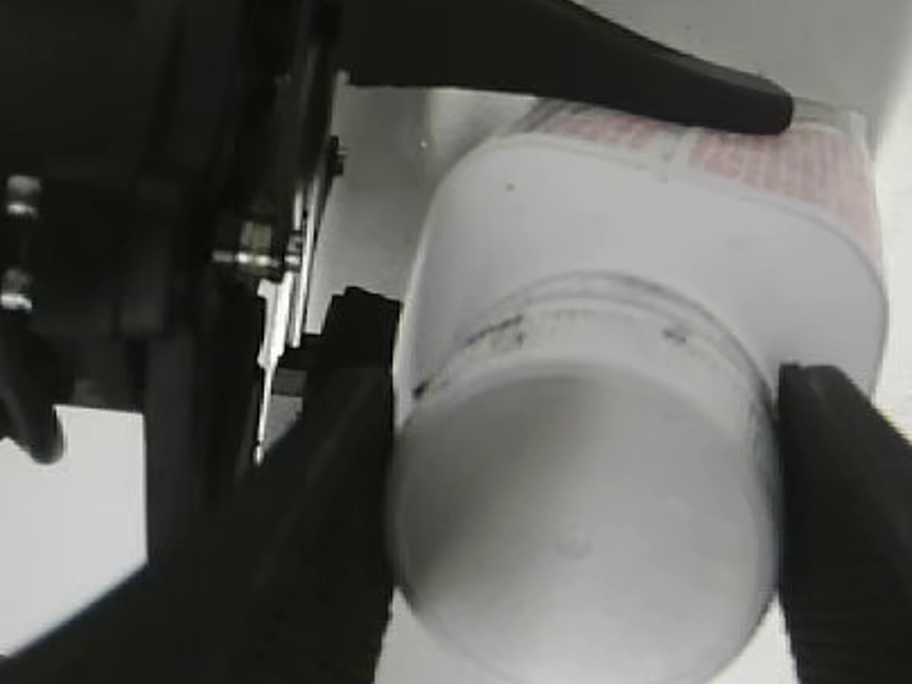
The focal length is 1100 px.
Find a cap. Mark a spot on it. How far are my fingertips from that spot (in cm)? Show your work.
Where the fingertips would meet: at (590, 450), depth ≈ 12.1 cm
Cap: at (583, 542), depth ≈ 10.6 cm
Ahead = object depth − fingertip depth = 10.6 − 12.1 = -1.5 cm
Right of the fingertips ≈ -0.1 cm
Down from the fingertips ≈ 0.6 cm
Total distance = √(ahead² + right² + down²) = √((-1.5)² + (-0.1)² + 0.6²) = 1.6 cm
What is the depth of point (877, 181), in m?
0.22
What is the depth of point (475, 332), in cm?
12.1
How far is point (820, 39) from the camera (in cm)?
21.1
